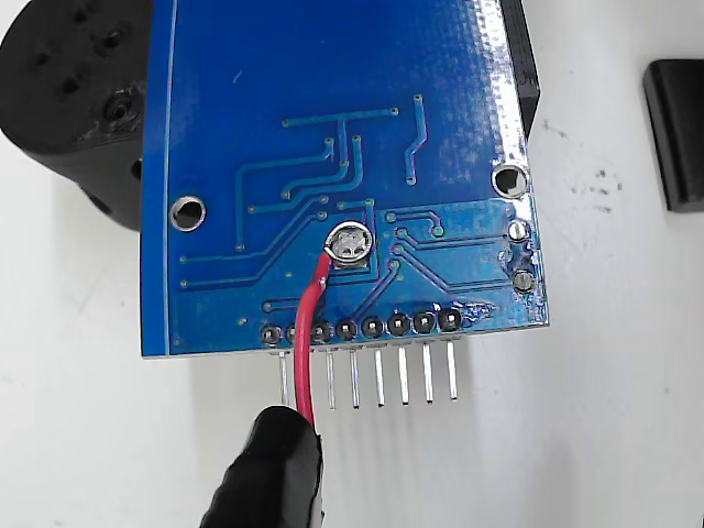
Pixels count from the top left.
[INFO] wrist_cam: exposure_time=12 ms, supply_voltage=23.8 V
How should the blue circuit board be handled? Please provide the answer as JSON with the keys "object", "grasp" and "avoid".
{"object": "blue circuit board", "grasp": "hold gently by the side edges", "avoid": "bending the pins or pressing on the solder joints"}
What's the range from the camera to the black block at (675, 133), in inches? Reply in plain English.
Looks like 8.7 in.
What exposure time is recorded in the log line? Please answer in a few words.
12 ms
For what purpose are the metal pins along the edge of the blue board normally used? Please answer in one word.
Connection
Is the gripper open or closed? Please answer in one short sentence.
This cannot be determined, as a pair of jaws is not clearly visible.
